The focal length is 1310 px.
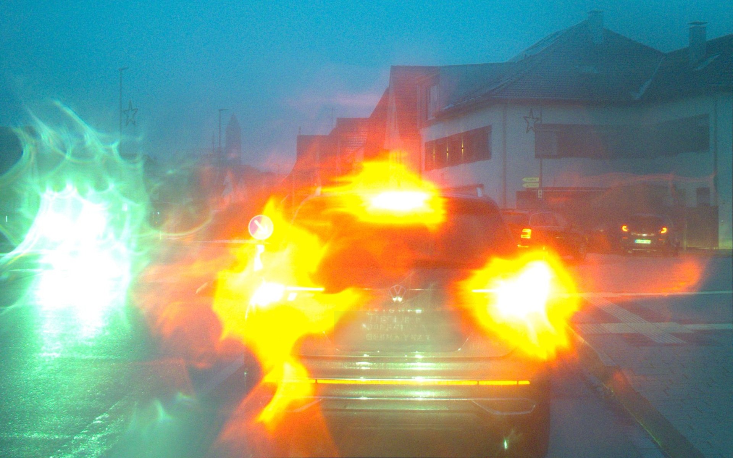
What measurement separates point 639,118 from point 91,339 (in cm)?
5562

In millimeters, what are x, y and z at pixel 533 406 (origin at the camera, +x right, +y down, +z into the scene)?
(915, 974, 7054)

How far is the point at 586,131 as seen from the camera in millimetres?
66468

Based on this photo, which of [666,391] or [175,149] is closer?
[666,391]

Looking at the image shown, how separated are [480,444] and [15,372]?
6077 millimetres

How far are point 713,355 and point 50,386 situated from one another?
19.9 feet

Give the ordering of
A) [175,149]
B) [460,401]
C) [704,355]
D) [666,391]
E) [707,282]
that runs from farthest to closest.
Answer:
[707,282] > [175,149] > [704,355] > [666,391] > [460,401]

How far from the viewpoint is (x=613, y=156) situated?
219ft

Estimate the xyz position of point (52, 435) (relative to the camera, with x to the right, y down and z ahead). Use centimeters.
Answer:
(-207, 140, 870)

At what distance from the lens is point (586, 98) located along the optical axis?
66.2 m

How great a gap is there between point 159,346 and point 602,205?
54421mm

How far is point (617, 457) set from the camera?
26.8 ft

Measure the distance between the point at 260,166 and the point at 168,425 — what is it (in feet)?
43.9

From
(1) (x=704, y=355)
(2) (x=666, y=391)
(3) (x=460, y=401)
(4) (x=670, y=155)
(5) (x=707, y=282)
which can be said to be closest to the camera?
(3) (x=460, y=401)

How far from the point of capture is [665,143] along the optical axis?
219 ft

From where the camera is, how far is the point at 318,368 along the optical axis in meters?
7.06

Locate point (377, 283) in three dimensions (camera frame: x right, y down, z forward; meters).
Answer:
(0.08, 0.32, 7.13)

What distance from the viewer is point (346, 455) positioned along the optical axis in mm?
7102

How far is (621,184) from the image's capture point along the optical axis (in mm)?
66741

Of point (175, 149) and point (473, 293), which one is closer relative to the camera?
point (473, 293)

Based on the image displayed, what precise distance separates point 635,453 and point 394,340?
7.04 ft

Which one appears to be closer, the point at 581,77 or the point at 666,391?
the point at 666,391

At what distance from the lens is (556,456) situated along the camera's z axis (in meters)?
6.96
